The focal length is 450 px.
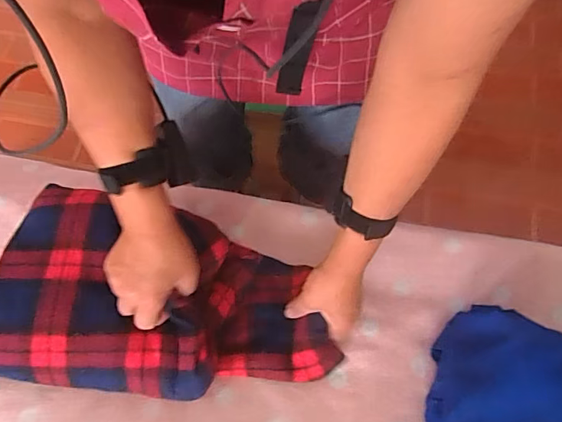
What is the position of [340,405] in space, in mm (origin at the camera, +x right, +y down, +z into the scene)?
(70, 228, 534)

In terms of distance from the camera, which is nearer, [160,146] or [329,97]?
[160,146]

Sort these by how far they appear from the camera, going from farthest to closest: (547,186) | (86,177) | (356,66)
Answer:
(547,186) → (86,177) → (356,66)

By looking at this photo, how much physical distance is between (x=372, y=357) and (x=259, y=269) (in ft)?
0.578

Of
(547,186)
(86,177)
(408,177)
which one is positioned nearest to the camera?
(408,177)

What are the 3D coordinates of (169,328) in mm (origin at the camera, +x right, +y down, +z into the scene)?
(-123, 129, 493)

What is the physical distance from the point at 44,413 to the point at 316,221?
0.413 m

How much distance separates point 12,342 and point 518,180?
1.200m

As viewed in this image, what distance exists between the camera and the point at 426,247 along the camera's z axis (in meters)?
0.624

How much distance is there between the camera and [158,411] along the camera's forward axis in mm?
515

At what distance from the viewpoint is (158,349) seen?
0.487 metres

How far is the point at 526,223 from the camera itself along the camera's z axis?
116.9cm

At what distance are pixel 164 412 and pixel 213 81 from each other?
43.7cm

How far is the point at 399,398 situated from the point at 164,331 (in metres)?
0.287

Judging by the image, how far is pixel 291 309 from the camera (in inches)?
21.52

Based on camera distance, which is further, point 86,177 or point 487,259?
point 86,177

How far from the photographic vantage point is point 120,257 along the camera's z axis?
454 mm

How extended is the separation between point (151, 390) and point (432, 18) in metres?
0.442

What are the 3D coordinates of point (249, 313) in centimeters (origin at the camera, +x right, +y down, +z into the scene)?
(-4.0, 12.9, 56.9)

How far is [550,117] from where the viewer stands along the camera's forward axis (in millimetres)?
1259

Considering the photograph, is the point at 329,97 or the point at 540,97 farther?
the point at 540,97

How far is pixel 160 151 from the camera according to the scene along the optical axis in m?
0.446

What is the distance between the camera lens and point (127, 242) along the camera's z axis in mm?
449
